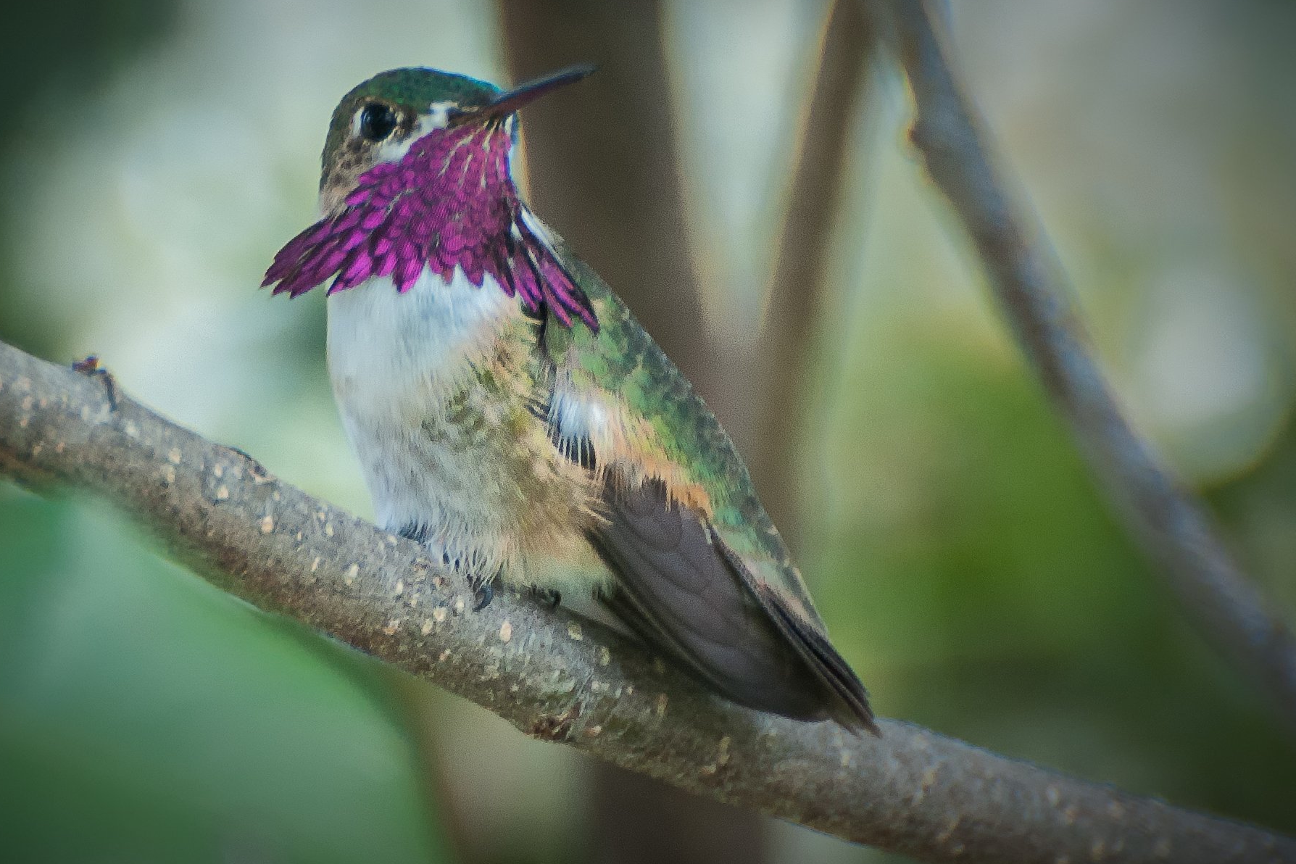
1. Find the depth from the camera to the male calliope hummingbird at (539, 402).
It's about 6.4 inches away.
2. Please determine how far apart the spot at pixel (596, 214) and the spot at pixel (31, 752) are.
Approximately 3.9 inches.
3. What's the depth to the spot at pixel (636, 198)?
Its depth is about 8.8 inches.
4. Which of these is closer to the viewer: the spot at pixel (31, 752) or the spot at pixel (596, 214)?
That's the spot at pixel (31, 752).
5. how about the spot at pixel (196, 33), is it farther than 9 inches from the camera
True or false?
False.
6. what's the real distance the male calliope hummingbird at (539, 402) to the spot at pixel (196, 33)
Somewhere around 2.0 inches.
